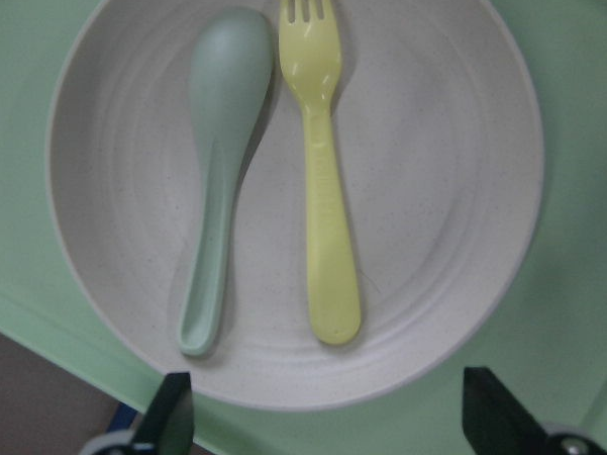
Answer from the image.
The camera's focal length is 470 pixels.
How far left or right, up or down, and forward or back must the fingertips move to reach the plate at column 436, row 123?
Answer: The plate at column 436, row 123 is 0.05 m right, 0.09 m up and 0.06 m forward.
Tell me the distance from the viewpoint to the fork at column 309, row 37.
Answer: Looks like 0.20 m.
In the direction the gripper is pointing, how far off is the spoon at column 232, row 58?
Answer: Approx. 0.05 m.
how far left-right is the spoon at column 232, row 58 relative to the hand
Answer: Roughly 0.04 m left for the spoon at column 232, row 58.
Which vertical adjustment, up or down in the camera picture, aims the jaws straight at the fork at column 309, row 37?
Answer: The answer is up.
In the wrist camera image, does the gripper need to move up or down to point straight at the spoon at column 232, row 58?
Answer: Shift up.
